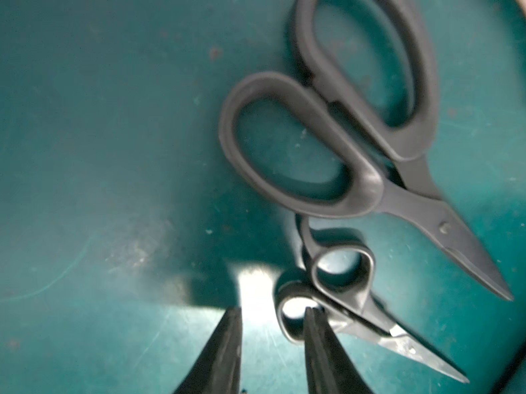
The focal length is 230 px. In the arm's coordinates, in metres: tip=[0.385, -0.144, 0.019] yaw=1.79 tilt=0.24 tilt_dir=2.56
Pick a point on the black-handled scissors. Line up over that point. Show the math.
Black-handled scissors: pixel (415, 202)
Where the gripper would land: (273, 313)
Gap right in the picture: about 0.058 m
Gap up in the picture: about 0.047 m
Picture right, in the arm's axes = (cos(yaw), sin(yaw)) = (cos(1.79), sin(1.79)) = (-0.217, 0.976)
Picture up, in the arm's axes = (-sin(yaw), cos(yaw)) = (-0.976, -0.217)
Move = gap right * picture right + gap up * picture up = 0.058 * (-0.217, 0.976) + 0.047 * (-0.976, -0.217) = (-0.058, 0.046) m
New position = tip + move = (0.385, -0.144) + (-0.058, 0.046) = (0.327, -0.098) m
Distance to move = sqrt((-0.058)^2 + 0.046^2) = 0.074 m
Lined up before moving (within 0.02 m)? 0.074 >= 0.02, so no
